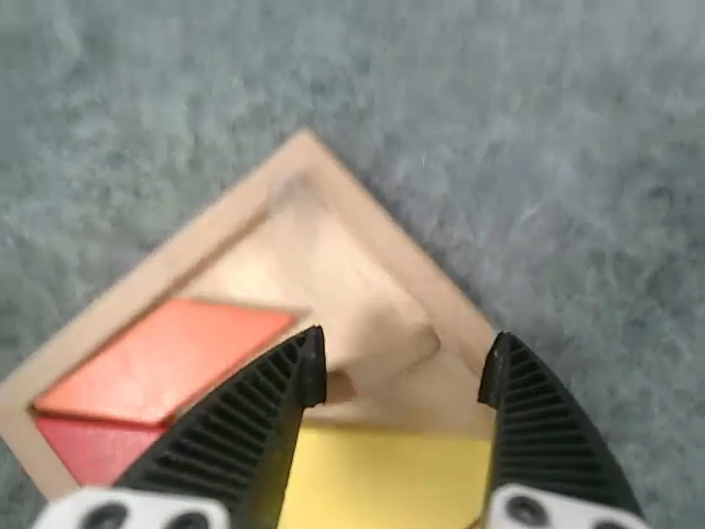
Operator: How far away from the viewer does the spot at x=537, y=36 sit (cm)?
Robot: 17.1
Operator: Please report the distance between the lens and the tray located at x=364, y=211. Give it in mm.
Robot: 158
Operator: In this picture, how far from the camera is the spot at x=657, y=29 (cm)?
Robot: 16.7
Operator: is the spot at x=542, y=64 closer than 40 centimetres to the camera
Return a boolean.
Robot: true
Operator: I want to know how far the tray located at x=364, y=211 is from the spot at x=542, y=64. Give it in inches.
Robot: 3.1
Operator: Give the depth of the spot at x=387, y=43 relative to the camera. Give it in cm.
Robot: 17.5
